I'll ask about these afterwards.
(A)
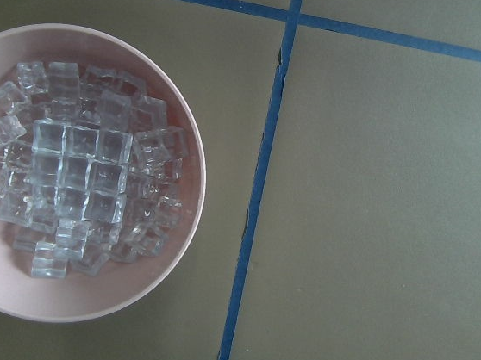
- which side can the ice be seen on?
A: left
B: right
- A
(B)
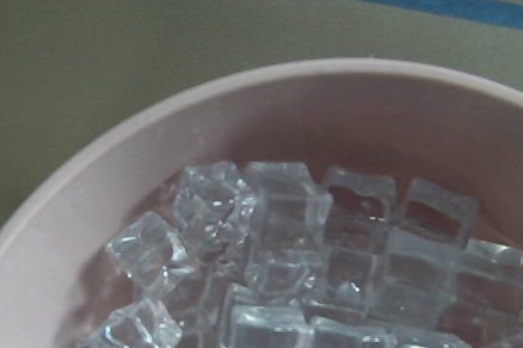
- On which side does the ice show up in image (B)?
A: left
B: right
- B
